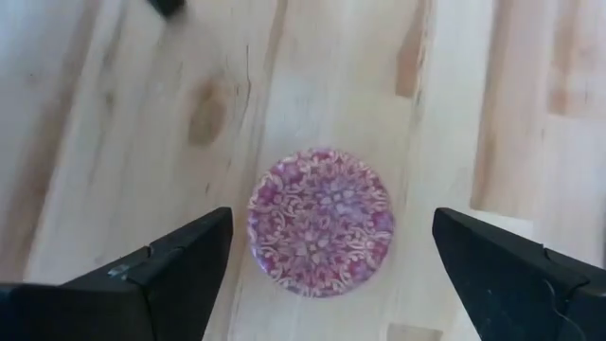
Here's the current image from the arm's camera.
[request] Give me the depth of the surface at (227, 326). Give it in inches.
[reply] From where the picture was taken, the surface at (227, 326) is about 5.9 inches away.
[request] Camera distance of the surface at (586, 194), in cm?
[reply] The surface at (586, 194) lies at roughly 18.9 centimetres from the camera.
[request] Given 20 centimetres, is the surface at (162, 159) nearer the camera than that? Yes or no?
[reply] Yes
